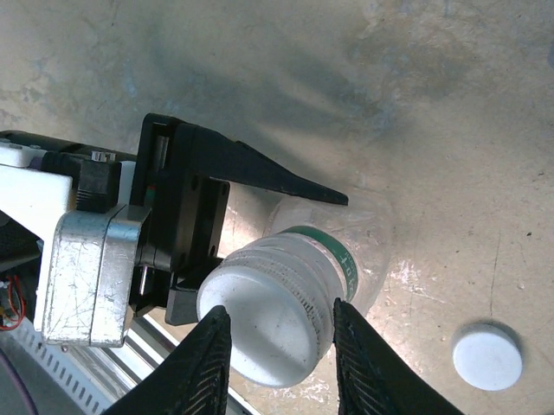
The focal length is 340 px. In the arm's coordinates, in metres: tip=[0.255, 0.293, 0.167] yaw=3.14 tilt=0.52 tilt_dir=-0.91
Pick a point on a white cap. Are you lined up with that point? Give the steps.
White cap: pixel (260, 332)
Where the gripper would land: (282, 321)
Offset right in the image ~ -0.004 m
Offset up in the image ~ -0.002 m
Image right, in the arm's axes = (cos(yaw), sin(yaw)) = (cos(3.14), sin(3.14)) = (-1.000, 0.002)
Image up, in the arm's axes = (-sin(yaw), cos(yaw)) = (-0.002, -1.000)
Move = offset right * image right + offset up * image up = -0.004 * (-1.000, 0.002) + (-0.002) * (-0.002, -1.000) = (0.004, 0.002) m
Target = tip + move = (0.255, 0.293) + (0.004, 0.002) = (0.259, 0.295) m
Distance to move = sqrt(0.004**2 + 0.002**2) = 0.004 m
Lined up (within 0.02 m)? 0.004 < 0.02, so yes
